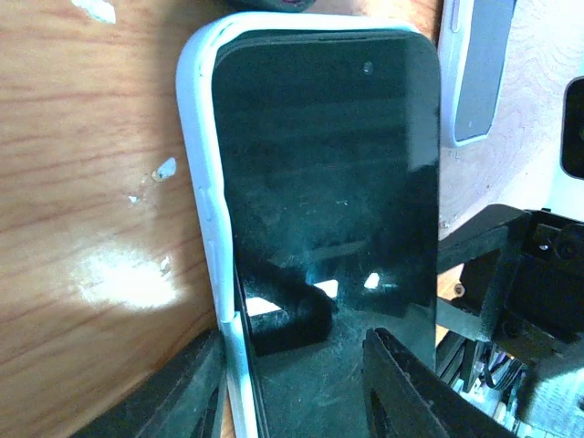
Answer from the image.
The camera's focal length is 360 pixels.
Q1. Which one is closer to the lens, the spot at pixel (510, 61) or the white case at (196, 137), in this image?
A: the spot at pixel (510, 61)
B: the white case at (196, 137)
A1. B

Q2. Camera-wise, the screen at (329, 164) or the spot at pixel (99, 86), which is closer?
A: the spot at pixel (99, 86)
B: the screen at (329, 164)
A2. A

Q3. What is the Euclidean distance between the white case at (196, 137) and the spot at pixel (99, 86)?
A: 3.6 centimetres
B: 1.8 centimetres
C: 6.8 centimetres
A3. B

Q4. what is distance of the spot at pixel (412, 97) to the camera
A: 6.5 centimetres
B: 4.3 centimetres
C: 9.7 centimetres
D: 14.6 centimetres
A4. C

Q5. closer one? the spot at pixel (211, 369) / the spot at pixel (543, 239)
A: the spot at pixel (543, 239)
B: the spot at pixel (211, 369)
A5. B

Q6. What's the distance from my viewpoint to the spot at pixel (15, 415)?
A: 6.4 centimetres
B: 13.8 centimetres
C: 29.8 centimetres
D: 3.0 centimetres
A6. A

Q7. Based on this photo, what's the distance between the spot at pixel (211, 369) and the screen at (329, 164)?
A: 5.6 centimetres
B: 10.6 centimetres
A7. A

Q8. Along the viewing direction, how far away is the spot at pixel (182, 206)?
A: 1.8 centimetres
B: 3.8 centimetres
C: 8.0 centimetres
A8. C

